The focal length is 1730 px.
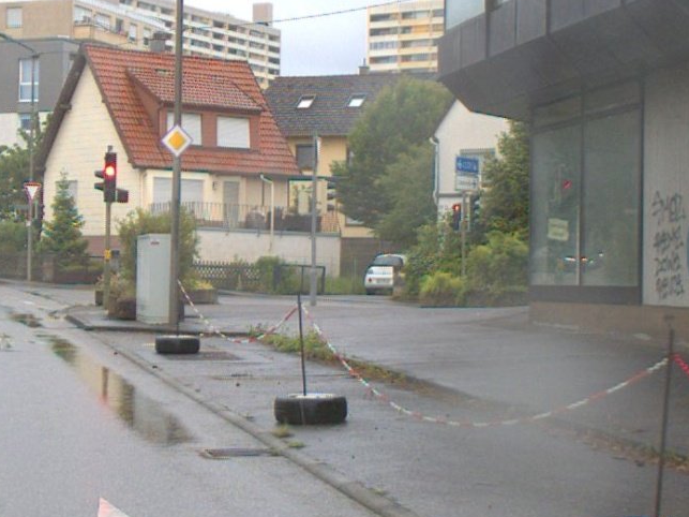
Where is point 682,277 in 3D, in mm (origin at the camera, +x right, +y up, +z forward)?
(4253, -224, 22439)

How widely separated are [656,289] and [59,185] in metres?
50.6

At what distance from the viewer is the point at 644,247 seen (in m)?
23.4

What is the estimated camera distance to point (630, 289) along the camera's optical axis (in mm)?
24040

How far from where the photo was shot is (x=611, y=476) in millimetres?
11344

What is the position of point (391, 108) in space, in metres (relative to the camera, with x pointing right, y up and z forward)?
(1.99, 6.19, 75.85)

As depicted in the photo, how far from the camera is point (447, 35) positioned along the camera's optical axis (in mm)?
27819

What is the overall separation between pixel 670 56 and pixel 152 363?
7.59m

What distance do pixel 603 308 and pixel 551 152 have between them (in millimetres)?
3443

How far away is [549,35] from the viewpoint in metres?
23.3

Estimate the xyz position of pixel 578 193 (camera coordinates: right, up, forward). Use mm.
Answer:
(3419, 914, 25997)

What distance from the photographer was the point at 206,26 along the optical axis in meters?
30.2

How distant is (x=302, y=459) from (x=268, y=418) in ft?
8.33

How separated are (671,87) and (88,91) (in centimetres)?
4897

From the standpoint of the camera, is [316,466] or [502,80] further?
[502,80]

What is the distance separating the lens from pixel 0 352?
906 inches

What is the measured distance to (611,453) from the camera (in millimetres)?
12395

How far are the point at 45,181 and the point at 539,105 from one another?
39748 mm

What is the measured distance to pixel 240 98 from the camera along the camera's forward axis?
70.6 metres
